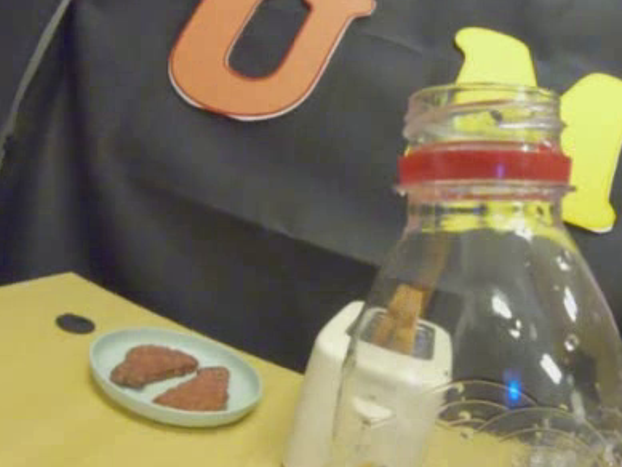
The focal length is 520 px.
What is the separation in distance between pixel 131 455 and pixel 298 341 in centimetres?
41.3

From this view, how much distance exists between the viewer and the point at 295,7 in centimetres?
82.2

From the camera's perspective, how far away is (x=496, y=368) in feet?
0.24

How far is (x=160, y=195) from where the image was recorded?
848 millimetres

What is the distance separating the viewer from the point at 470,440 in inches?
2.83

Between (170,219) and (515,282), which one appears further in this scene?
(170,219)

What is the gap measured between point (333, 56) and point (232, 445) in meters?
0.65

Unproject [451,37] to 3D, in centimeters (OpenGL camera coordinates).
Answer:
(20.2, 36.5, -77.0)

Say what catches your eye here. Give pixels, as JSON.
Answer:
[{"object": "clear bottle", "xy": [485, 429]}]

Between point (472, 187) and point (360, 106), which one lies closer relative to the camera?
point (472, 187)

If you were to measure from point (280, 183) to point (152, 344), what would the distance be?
0.34m

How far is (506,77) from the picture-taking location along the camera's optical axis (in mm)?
752

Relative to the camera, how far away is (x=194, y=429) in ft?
1.59

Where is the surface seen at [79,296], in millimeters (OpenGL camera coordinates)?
(-362, -97, -740)

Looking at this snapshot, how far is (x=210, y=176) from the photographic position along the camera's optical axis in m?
0.83

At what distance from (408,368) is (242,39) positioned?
868 millimetres

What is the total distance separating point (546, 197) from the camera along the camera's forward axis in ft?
0.27

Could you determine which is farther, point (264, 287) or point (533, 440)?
point (264, 287)
